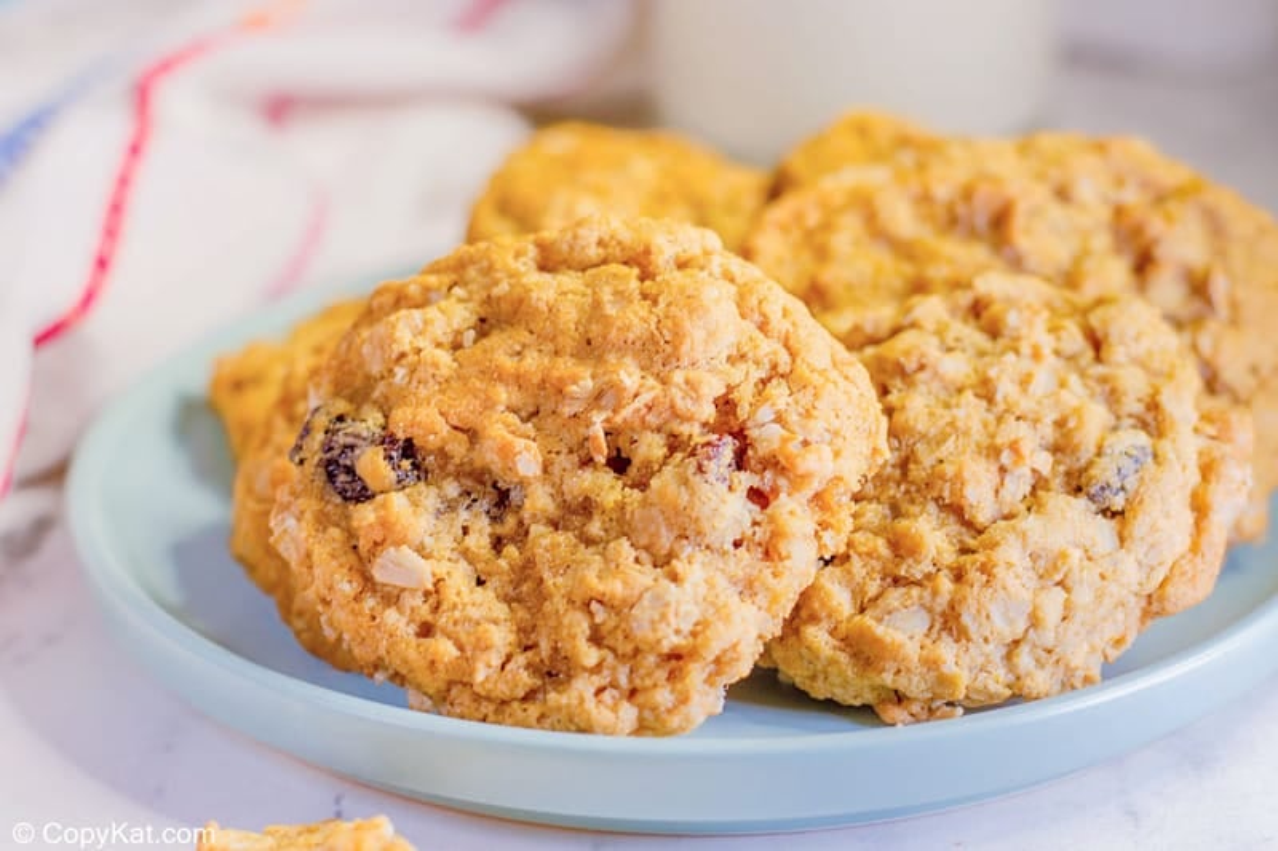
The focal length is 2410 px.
The real width of the cookie at (574, 478) is roughly 0.075 meters.
In camera coordinates, the cookie at (574, 478) has a depth of 0.300 meters.
